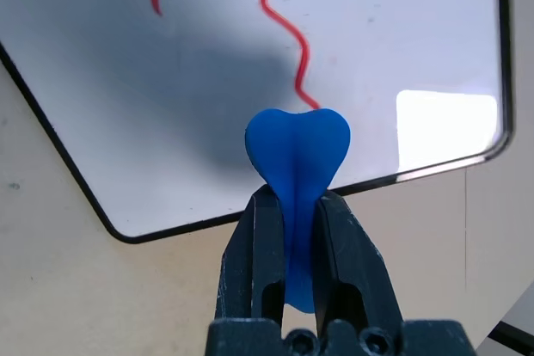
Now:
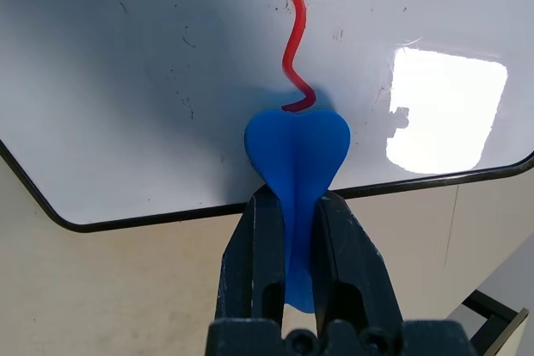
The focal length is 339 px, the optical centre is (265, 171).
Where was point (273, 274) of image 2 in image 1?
on the gripper
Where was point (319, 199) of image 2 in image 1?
on the gripper
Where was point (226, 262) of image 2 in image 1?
on the gripper
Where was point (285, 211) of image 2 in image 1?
on the gripper
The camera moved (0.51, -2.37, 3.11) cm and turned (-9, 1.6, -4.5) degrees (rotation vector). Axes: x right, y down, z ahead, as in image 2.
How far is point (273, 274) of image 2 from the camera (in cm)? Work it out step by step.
Match in image 1: it moves with the camera, so can't triangulate
Estimated depth: about 7.8 cm
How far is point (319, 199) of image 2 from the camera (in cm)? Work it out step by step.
Match in image 1: it moves with the camera, so can't triangulate
Estimated depth: about 10.5 cm
